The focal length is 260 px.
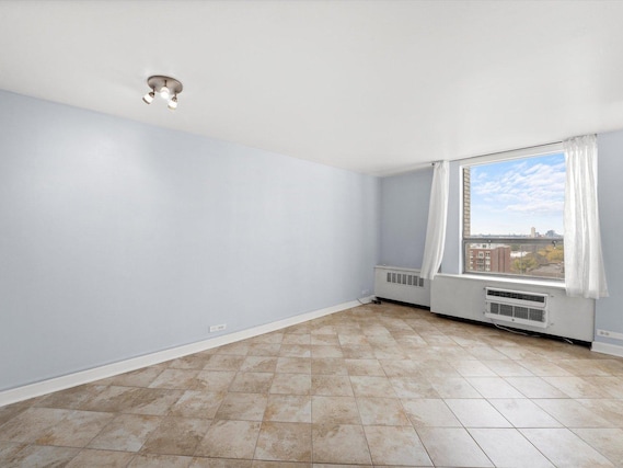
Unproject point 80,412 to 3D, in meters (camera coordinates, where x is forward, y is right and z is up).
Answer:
(1.95, -1.79, -1.38)

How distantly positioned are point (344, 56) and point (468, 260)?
4.09 meters

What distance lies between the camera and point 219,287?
10.7 ft

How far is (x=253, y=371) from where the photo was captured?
267 cm

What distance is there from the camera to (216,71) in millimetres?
1905

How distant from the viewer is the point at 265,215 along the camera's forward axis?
3.76 meters

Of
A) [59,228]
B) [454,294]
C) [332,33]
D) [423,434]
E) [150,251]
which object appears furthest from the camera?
[454,294]

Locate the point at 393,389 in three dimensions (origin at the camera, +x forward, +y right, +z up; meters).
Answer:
(2.42, 0.73, -1.40)

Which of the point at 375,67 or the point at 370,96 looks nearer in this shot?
the point at 375,67

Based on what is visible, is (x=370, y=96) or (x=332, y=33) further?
(x=370, y=96)

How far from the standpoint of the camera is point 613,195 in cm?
321

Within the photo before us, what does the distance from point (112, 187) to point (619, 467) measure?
4.28 meters

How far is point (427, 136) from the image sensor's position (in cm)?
331

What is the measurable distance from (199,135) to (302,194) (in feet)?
5.71

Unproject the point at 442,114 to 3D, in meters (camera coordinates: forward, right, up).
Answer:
(2.70, 1.29, 1.18)

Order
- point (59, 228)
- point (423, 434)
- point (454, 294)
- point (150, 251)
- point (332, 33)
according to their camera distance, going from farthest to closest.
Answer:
1. point (454, 294)
2. point (150, 251)
3. point (59, 228)
4. point (423, 434)
5. point (332, 33)

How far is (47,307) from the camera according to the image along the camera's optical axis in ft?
7.14

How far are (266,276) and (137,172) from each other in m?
2.04

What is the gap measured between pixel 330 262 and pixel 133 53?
12.4 ft

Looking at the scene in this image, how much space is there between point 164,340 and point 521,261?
497 centimetres

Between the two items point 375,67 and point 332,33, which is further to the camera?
point 375,67

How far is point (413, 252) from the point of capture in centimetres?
524

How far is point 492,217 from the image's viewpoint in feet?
14.2
